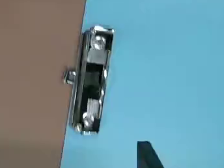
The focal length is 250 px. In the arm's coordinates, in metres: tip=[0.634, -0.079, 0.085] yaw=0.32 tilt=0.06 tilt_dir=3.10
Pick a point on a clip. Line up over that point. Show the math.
Clip: at (91, 79)
Going straight down, the gripper lands at: (78, 109)
Offset right in the picture ≈ 0.012 m
Offset up in the picture ≈ 0.028 m
Picture right, in the arm's axes = (cos(yaw), sin(yaw)) = (cos(0.32), sin(0.32)) = (0.949, 0.315)
Picture up, in the arm's axes = (-sin(yaw), cos(yaw)) = (-0.315, 0.949)
Move = offset right * picture right + offset up * picture up = 0.012 * (0.949, 0.315) + 0.028 * (-0.315, 0.949) = (0.003, 0.030) m
Target = tip + move = (0.634, -0.079) + (0.003, 0.030) = (0.637, -0.049) m
Length of the move = sqrt(0.003^2 + 0.030^2) = 0.030 m
Lined up already (within 0.02 m)? 0.030 >= 0.02, so no
